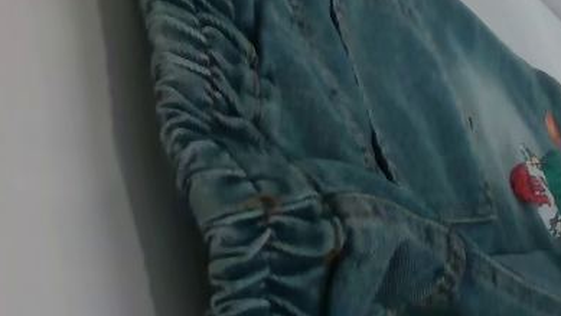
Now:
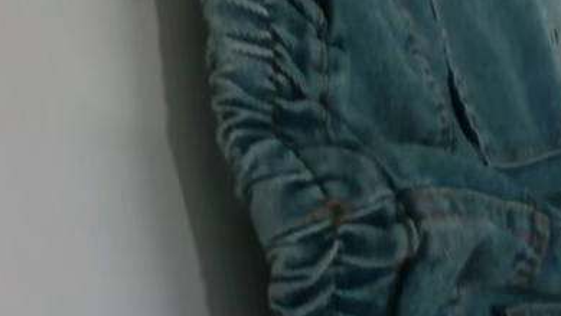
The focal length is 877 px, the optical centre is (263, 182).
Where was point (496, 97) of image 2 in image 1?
[417, 163]
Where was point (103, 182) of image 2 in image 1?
[61, 197]
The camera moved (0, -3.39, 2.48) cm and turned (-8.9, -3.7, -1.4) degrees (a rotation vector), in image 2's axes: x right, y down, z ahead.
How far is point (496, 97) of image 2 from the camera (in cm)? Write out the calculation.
In image 1: (417, 163)
Lens distortion: small
Without the rotation = (417, 163) rotated by (8.9, 3.7, 1.4) degrees = (481, 29)
Disparity in y = 29 − 97 = -68 px
Pixels from centre = 29 − 182 = -153 px
Depth = (focal length × move down − pixels from centre × move ahead) / disparity = (877 × (-3.39) − (-153) × 2.48) / (-68) = (-2973.03 − (-379.44)) / (-68) = -2593.59 / (-68) = 38.1 cm
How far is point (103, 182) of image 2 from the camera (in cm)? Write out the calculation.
In image 1: (61, 197)
Lens distortion: small
Without the rotation = (61, 197) rotated by (8.9, 3.7, 1.4) degrees = (120, 56)
Disparity in y = 56 − 182 = -126 px
Pixels from centre = 56 − 182 = -126 px
Depth = (focal length × move down − pixels from centre × move ahead) / disparity = (877 × (-3.39) − (-126) × 2.48) / (-126) = (-2973.03 − (-312.48)) / (-126) = -2660.55 / (-126) = 21.1 cm
